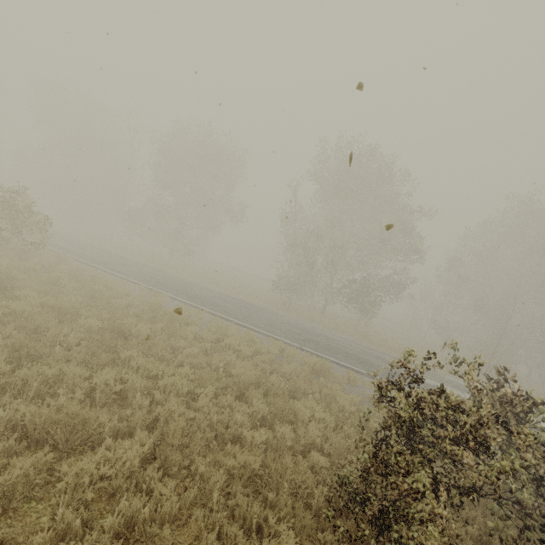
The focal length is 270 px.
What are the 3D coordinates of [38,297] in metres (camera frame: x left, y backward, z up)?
(7.60, -8.86, -0.82)

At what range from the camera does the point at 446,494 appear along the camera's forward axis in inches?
138

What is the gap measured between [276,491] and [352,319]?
86.8ft

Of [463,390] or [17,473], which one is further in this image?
[463,390]

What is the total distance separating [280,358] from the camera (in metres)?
11.1

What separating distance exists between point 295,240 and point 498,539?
2090 centimetres

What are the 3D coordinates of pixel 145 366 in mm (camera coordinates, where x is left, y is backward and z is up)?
(3175, -6797, -2347)

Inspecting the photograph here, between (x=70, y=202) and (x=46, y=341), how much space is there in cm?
3388

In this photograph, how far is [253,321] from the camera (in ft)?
49.0

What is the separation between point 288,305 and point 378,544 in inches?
853

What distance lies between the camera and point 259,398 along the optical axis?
22.2ft

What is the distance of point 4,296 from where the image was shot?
8.66 metres

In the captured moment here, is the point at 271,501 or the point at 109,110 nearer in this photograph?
the point at 271,501

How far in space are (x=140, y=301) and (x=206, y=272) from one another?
19471mm

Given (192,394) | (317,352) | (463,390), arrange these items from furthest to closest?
1. (463,390)
2. (317,352)
3. (192,394)

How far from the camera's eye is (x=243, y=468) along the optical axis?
4.61m

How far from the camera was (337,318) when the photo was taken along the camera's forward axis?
27047 mm

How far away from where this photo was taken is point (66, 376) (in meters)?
5.34

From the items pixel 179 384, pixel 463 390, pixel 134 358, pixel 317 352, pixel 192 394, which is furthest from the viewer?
pixel 463 390

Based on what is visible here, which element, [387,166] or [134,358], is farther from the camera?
[387,166]

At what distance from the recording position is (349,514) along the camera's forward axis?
4.09 m
